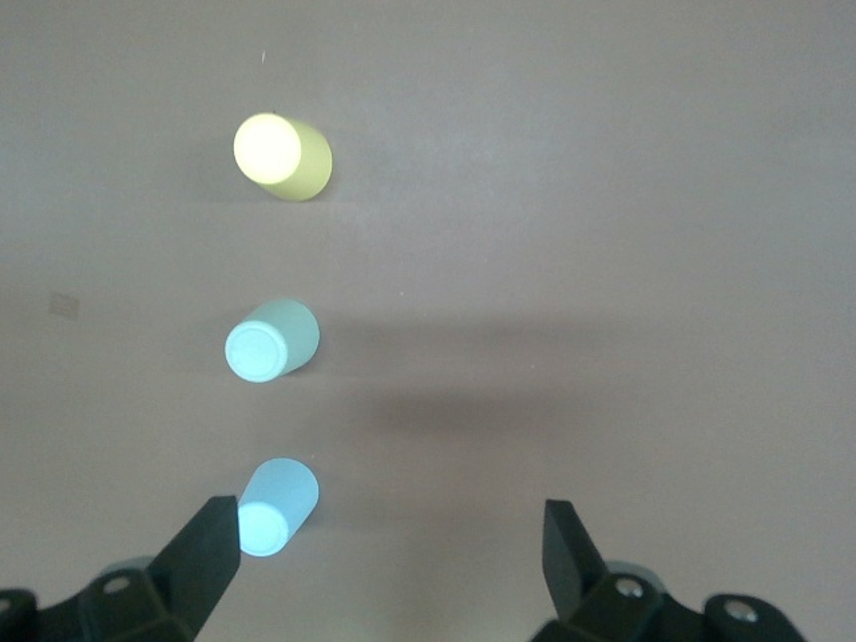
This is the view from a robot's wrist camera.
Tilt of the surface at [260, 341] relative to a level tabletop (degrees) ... 3 degrees
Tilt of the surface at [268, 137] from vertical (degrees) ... 86 degrees
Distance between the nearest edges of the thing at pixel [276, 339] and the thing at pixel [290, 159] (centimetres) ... 9.6 cm
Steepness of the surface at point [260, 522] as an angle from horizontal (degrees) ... 8 degrees
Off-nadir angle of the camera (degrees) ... 10 degrees
